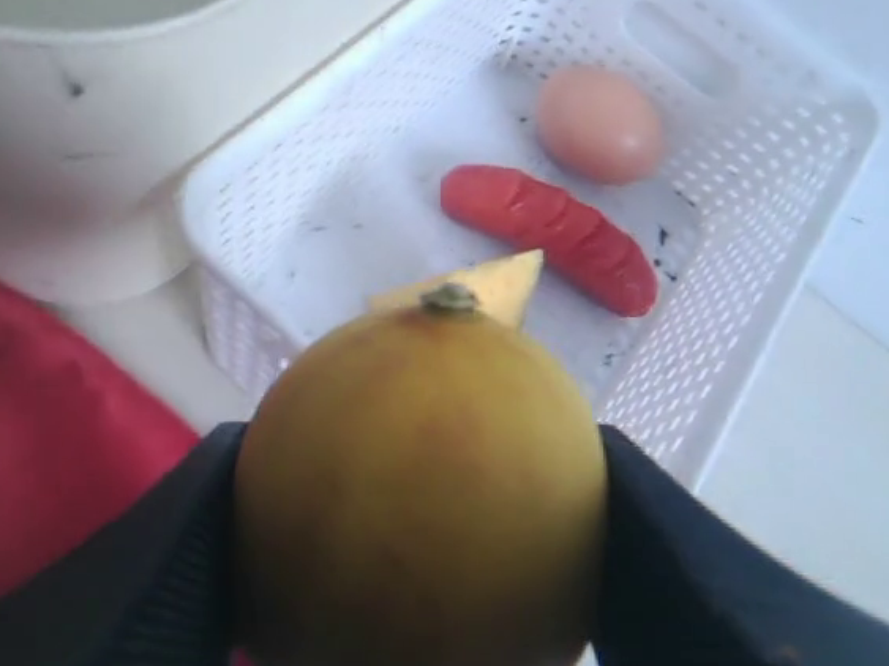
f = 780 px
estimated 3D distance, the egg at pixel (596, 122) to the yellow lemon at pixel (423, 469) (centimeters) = 25.2
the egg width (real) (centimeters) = 5.1
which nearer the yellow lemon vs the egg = yellow lemon
